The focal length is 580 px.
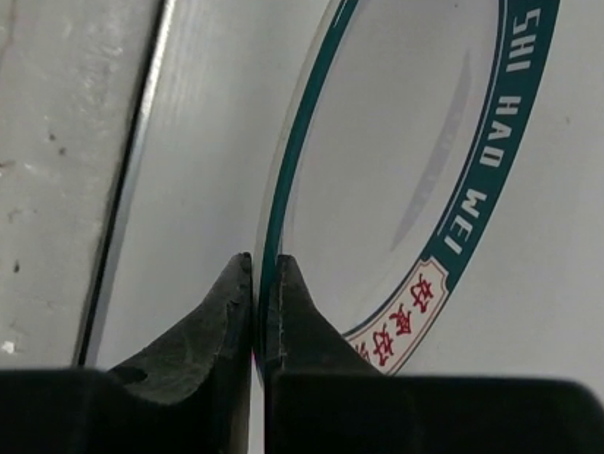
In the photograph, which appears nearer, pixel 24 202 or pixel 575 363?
pixel 24 202

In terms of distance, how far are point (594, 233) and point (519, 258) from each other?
56 mm

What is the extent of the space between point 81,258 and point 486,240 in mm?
268

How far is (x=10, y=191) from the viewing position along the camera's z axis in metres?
0.361

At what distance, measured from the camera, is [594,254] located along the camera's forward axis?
401 mm

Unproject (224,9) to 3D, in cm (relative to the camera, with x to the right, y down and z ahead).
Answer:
(-5.2, -14.5, 37.5)

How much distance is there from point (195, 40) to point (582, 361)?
34.1 centimetres

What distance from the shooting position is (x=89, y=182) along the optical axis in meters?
0.365

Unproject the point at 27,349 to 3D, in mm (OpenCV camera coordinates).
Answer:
(-175, 78, 363)

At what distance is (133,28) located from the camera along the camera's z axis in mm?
364

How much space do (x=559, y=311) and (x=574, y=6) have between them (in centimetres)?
21.2

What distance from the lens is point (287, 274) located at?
12.6 centimetres

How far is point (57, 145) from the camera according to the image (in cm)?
36.2

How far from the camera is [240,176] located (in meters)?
0.378

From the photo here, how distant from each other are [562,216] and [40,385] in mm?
413

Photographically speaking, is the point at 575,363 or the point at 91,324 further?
the point at 575,363

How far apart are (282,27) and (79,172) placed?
6.46 inches

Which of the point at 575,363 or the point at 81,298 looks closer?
the point at 81,298

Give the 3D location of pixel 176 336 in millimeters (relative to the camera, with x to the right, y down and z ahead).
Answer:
(-20, 17, 91)

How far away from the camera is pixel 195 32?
374 millimetres

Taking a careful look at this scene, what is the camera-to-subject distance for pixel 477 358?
1.293 ft
